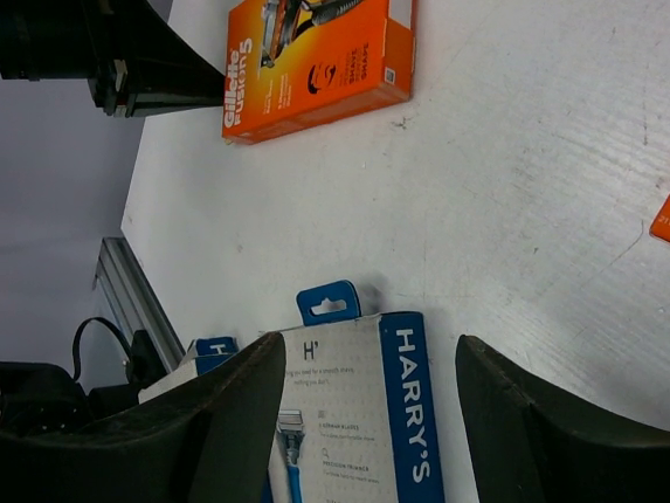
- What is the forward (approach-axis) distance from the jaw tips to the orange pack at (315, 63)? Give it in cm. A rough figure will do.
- approximately 20 centimetres
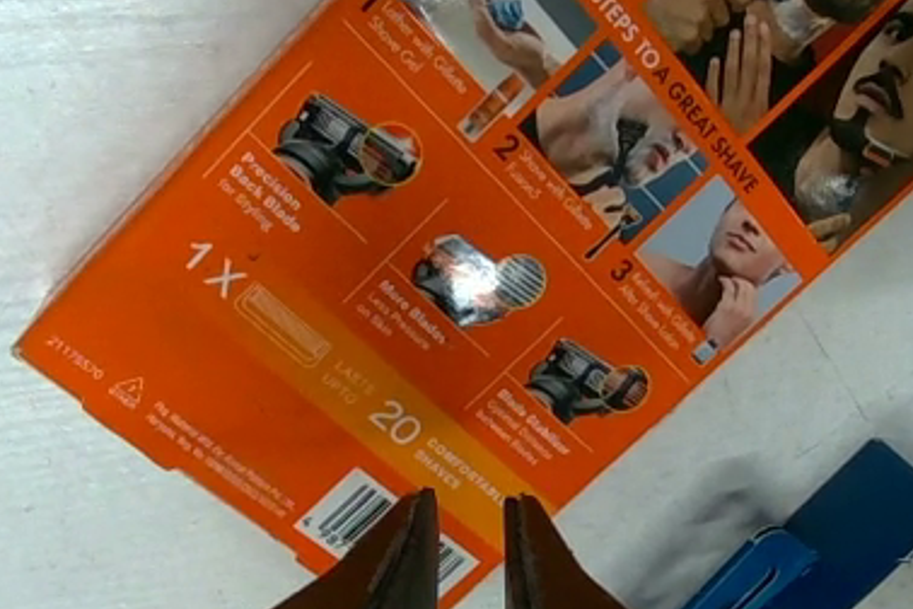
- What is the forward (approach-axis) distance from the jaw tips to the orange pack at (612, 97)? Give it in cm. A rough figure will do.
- approximately 6 centimetres
